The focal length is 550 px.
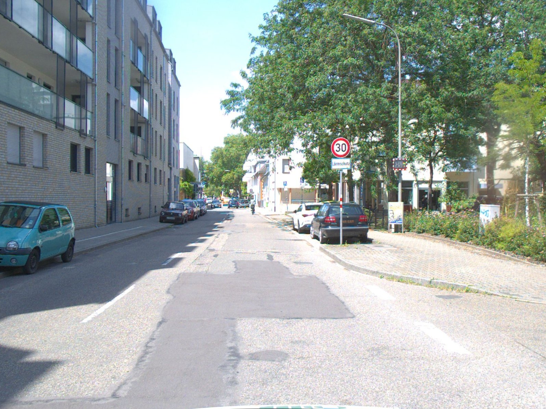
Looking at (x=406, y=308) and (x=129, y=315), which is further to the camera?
(x=406, y=308)

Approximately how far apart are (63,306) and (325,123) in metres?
18.8

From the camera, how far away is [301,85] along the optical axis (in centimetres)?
3131

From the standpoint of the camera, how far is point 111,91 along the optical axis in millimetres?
30919

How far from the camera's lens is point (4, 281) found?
10.9 metres

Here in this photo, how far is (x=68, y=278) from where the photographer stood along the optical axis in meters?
11.1

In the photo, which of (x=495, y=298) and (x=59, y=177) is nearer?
(x=495, y=298)

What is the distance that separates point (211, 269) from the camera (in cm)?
1213

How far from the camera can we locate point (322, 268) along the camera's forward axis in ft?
41.3

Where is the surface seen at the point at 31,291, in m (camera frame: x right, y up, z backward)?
(-4.21, -1.44, -9.61)

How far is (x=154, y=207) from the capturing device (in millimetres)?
43619

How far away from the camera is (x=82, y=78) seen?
2651cm

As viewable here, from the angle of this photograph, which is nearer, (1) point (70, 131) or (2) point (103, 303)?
(2) point (103, 303)

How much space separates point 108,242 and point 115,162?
1250 centimetres

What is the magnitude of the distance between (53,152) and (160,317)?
16.5m

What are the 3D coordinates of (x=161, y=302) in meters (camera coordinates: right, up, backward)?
(-1.72, -1.43, -8.49)

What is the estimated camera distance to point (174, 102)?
59.9 metres

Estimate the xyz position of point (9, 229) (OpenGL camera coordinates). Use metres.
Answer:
(-5.59, -0.50, -11.72)

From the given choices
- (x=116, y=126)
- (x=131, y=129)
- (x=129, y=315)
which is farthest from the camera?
(x=131, y=129)

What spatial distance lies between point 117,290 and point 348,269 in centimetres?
560

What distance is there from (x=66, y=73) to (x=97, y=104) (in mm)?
4781

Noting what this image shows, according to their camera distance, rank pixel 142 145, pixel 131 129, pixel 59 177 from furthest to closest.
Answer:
pixel 142 145, pixel 131 129, pixel 59 177

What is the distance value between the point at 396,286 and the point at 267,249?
300 inches
